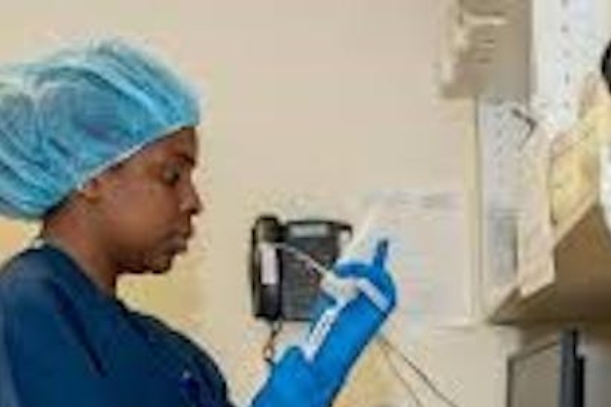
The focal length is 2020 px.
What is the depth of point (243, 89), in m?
3.503
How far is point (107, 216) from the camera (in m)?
2.481
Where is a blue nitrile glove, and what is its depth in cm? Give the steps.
Position in the image: (350, 318)
Edge pixels: (320, 378), (387, 242)
Span in pixels = √((387 − 320)² + (378 − 242)²) = 152 px
Physical span ≈ 19.5 cm
Depth = focal length × physical span ÷ span in pixels = 2020 × 19.5 ÷ 152 = 259.1 cm
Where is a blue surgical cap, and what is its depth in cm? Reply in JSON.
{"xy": [63, 124], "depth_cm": 244.3}
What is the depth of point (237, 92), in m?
3.500
